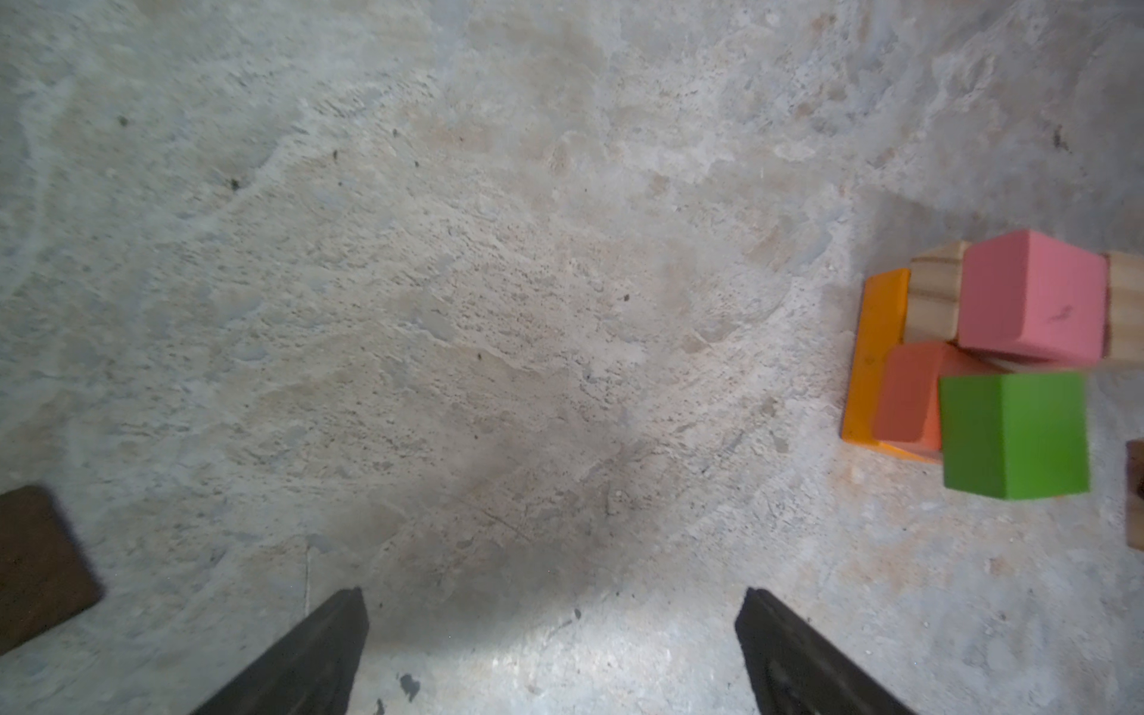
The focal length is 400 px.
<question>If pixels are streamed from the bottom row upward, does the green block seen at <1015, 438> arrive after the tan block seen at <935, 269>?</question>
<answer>no</answer>
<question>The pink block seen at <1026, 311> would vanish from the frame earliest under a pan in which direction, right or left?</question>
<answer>left</answer>
